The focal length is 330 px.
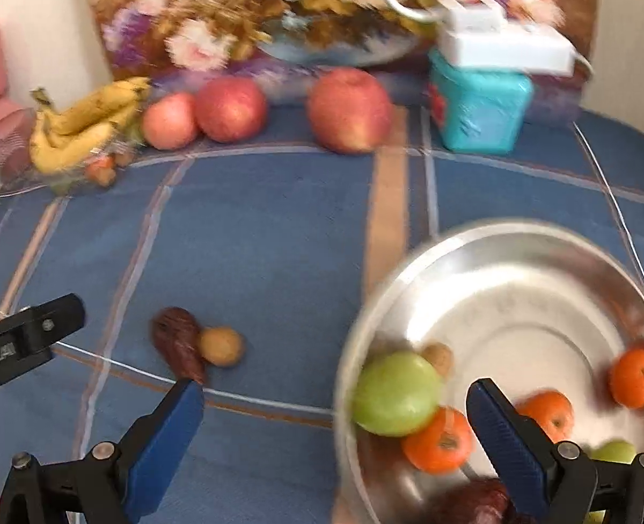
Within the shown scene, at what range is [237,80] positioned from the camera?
0.296 metres

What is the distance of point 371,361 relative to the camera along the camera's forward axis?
0.540 ft

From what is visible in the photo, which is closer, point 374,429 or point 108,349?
point 374,429

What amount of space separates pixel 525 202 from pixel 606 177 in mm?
139

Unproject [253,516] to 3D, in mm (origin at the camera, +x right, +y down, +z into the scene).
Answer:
(-41, 143, 144)

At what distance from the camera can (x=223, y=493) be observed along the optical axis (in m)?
0.153

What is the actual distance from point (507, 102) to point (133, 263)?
0.348m

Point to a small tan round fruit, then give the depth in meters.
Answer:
(220,345), 0.187 meters

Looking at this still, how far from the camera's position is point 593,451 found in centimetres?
12.7

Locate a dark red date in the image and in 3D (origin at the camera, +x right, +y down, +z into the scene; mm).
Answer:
(177, 342), at (-90, 48, 186)

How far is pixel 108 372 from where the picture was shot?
0.204 m

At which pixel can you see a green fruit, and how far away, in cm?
(396,393), 13.0 cm

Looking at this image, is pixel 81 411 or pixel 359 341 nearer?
pixel 359 341

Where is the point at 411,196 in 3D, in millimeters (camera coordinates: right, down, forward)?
(68, -51, 243)

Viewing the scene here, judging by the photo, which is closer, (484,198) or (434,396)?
(434,396)

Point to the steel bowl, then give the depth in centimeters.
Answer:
(522,248), 18.9 centimeters

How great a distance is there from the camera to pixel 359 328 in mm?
167

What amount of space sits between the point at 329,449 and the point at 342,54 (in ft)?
1.146

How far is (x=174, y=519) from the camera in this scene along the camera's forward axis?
0.143 metres

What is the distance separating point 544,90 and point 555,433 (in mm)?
333

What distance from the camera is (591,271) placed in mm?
172
